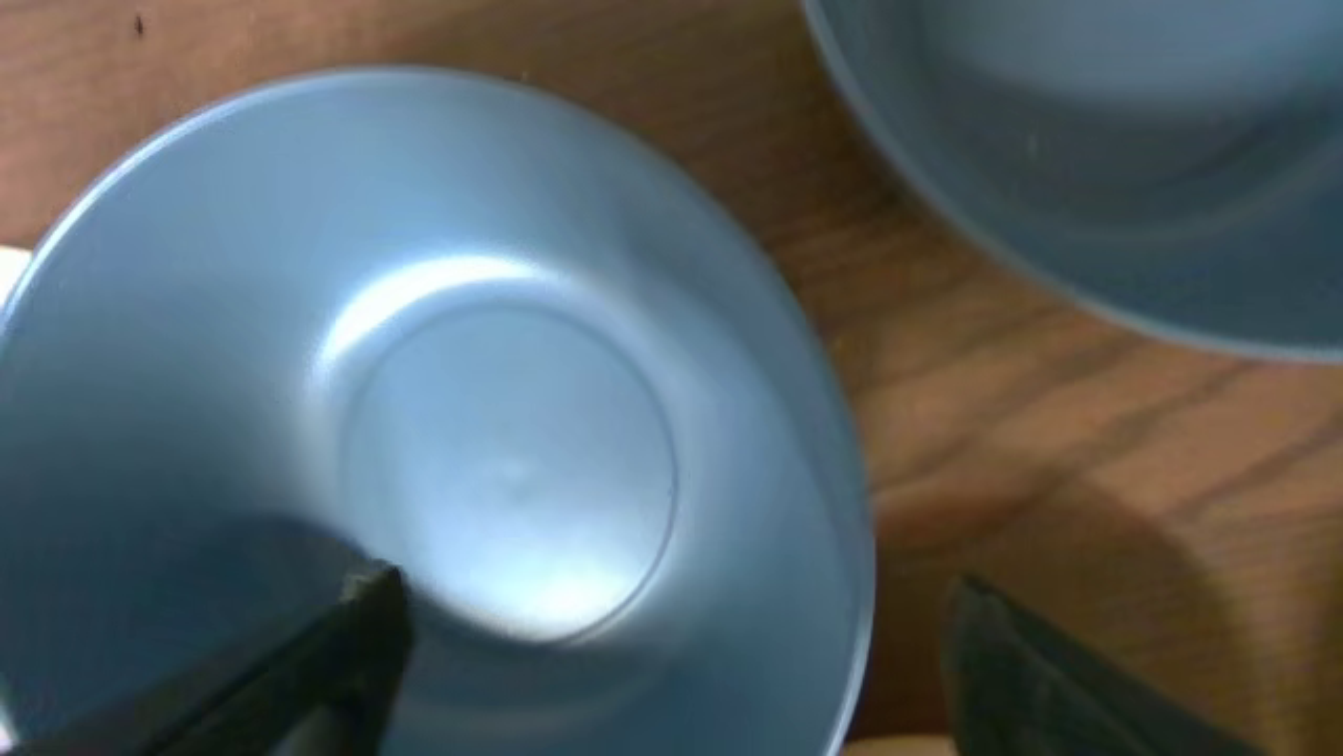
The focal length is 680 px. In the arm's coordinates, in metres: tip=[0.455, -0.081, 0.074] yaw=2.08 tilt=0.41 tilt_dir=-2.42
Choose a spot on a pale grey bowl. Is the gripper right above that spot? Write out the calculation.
Pale grey bowl: at (408, 337)
Spot straight below the gripper: (694, 502)
Gap right in the image ≈ -0.078 m
Gap up in the image ≈ 0.043 m
Image right, in the arm's axes = (cos(yaw), sin(yaw)) = (cos(2.08), sin(2.08)) = (-0.487, 0.873)
Image up, in the arm's axes = (-sin(yaw), cos(yaw)) = (-0.873, -0.487)
Move = gap right × image right + gap up × image up = -0.078 × (-0.487, 0.873) + 0.043 × (-0.873, -0.487) = (0.000, -0.089) m
New position = tip + move = (0.455, -0.081) + (0.000, -0.089) = (0.455, -0.170) m
Length of the move = √(0.000² + (-0.089)²) = 0.089 m
Lined up (within 0.02 m)? 0.089 ≥ 0.02, so no
